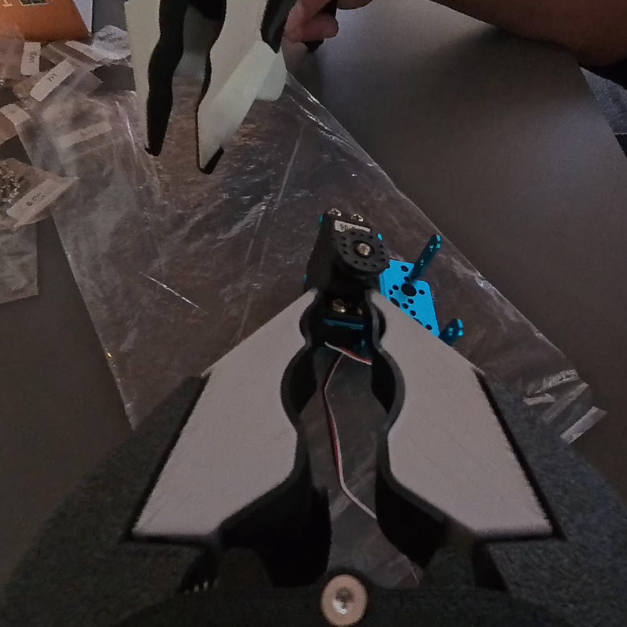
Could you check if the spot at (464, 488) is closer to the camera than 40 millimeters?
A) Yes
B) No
B) No
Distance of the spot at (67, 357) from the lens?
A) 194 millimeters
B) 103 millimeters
A) 194 millimeters
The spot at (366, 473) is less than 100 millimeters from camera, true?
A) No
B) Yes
A) No
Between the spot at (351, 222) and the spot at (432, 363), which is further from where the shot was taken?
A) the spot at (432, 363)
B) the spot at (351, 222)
B) the spot at (351, 222)
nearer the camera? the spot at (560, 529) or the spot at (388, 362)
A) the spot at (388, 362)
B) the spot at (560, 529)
B) the spot at (560, 529)
